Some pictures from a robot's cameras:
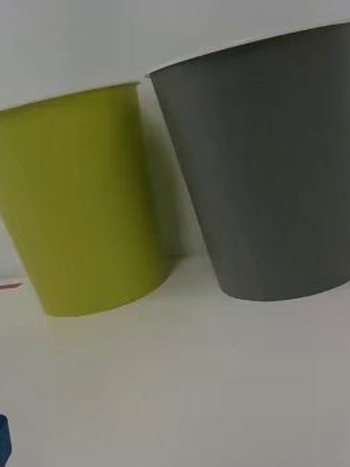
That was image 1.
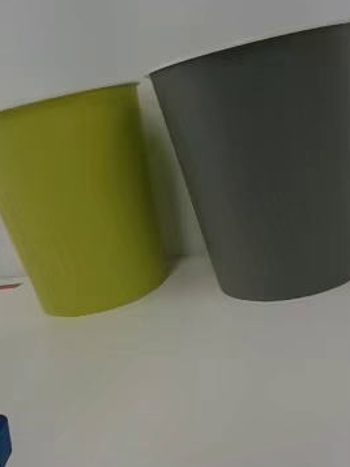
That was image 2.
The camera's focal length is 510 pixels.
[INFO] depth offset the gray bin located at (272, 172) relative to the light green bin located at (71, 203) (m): -0.093
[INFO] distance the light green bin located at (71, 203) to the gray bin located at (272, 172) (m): 0.213
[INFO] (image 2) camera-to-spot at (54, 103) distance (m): 0.503
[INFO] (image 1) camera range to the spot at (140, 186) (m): 0.574
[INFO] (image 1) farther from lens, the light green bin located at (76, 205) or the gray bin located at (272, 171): light green bin
